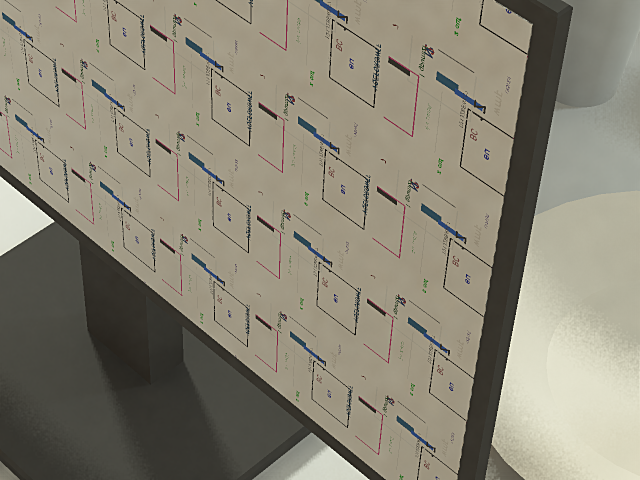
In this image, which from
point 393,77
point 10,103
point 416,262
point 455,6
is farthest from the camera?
point 10,103

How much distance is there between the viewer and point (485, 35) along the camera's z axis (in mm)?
577

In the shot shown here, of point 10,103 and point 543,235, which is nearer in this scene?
point 10,103

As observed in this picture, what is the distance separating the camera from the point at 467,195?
632 mm

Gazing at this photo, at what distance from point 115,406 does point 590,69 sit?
39.5 cm

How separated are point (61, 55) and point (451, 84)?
0.267m

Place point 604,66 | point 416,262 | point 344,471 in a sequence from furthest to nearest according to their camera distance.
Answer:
point 604,66 → point 344,471 → point 416,262

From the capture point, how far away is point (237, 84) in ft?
2.322

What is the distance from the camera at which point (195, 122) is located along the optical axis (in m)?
0.749

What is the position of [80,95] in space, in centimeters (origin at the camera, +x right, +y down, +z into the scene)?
(-11.5, -6.9, 81.5)

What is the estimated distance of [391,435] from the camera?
0.767 m

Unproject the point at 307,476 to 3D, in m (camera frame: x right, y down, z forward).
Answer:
(-0.007, 0.130, 0.931)

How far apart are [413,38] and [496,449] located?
36.9 cm

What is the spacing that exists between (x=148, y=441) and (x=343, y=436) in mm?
168

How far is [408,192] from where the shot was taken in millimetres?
658

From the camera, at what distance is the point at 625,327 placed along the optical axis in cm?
100.8

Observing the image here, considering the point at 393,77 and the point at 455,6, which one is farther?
the point at 393,77

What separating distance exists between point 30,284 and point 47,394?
0.084 metres

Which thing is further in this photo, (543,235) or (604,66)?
(604,66)

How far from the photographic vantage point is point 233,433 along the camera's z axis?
93.7 centimetres

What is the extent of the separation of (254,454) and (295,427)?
29 millimetres

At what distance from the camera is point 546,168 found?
110.4 centimetres

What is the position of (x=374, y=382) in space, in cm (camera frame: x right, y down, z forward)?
(2.4, 6.3, 75.4)
